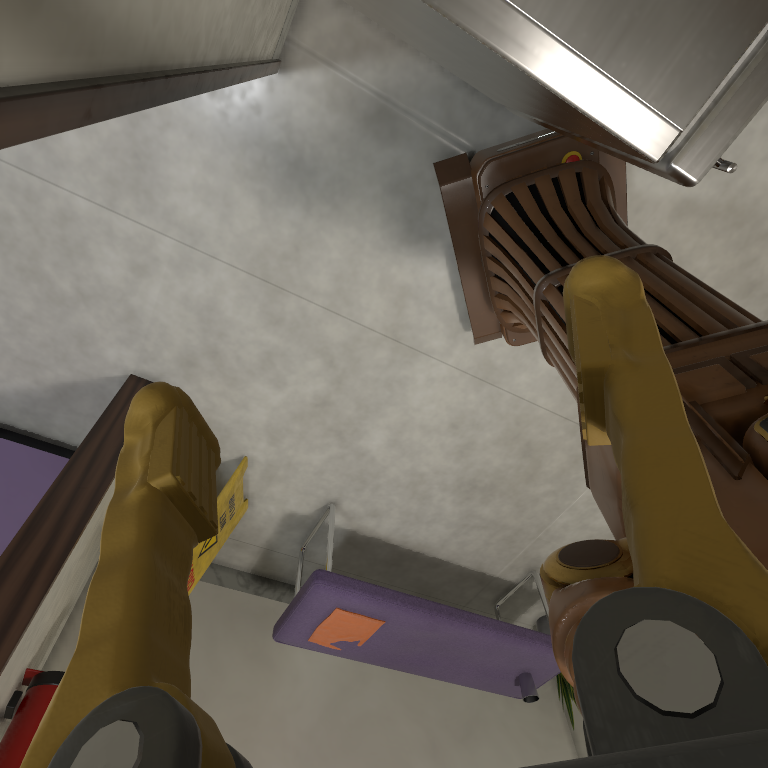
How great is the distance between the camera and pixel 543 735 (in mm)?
2420

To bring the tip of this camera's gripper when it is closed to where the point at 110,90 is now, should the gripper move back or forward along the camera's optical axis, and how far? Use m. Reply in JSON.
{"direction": "forward", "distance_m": 0.252}

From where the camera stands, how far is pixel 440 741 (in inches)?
84.59

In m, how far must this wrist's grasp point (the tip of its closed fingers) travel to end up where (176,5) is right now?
0.53

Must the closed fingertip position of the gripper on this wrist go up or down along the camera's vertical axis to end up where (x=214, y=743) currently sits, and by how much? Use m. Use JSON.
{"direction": "down", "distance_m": 0.054}

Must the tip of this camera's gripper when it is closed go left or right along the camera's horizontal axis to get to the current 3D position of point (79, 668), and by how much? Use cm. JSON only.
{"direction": "left", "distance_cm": 4.3}

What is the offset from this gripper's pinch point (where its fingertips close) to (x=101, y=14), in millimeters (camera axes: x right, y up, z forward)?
(-198, 257, 214)

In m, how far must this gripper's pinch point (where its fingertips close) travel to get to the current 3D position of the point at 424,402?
1.67

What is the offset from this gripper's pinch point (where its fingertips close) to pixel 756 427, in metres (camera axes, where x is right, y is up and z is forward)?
(0.366, -0.048, 0.347)

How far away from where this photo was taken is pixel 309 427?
183.9 cm

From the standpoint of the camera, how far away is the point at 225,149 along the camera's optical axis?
1304mm

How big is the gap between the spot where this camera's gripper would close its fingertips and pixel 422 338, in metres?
1.52

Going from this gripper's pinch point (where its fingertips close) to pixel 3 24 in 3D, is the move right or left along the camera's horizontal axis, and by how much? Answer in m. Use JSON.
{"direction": "left", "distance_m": 0.199}

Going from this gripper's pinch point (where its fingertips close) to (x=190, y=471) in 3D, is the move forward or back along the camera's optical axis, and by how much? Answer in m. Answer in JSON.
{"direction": "back", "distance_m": 0.021}

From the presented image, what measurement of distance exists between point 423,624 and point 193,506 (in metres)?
1.93

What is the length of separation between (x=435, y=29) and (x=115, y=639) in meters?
0.72

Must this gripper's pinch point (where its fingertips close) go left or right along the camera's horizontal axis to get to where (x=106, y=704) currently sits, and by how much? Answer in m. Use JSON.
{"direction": "left", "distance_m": 0.034}

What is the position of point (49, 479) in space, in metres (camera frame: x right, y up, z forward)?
(-1.122, -0.320, 1.656)

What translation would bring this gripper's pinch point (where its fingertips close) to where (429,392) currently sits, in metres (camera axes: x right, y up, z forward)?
(0.165, -0.036, 1.634)

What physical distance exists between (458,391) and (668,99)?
1.29m
